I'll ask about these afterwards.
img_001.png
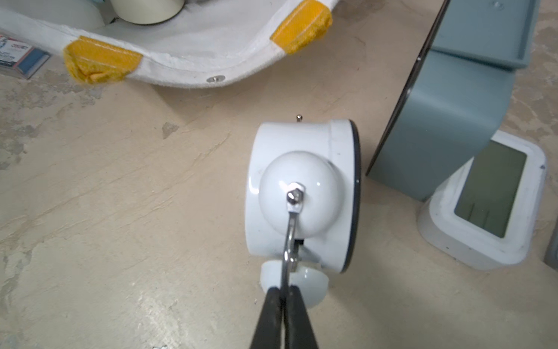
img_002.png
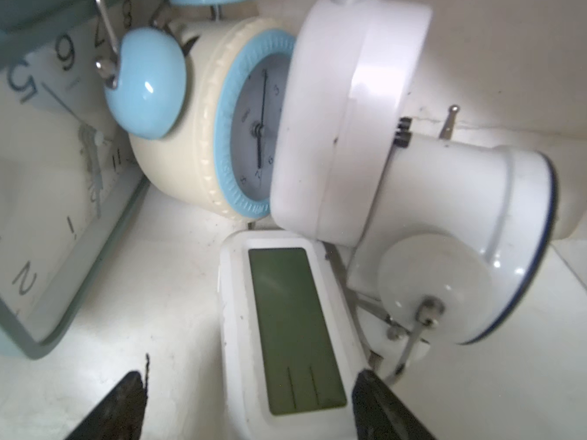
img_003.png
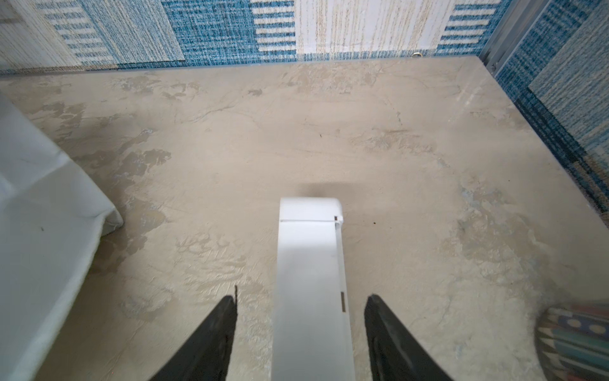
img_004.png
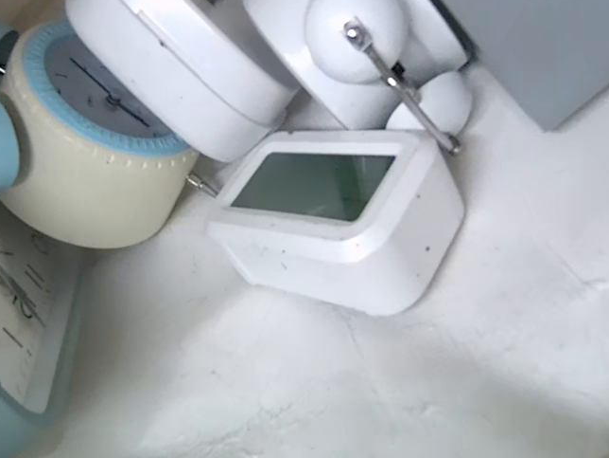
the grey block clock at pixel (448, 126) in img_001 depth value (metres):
0.121
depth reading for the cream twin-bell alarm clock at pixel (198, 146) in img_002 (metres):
0.106
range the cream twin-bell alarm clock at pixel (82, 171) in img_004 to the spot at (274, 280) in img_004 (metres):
0.080
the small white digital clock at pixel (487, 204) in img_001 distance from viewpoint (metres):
0.160
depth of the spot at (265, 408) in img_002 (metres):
0.092
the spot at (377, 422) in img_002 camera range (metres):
0.084
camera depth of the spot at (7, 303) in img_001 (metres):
0.195
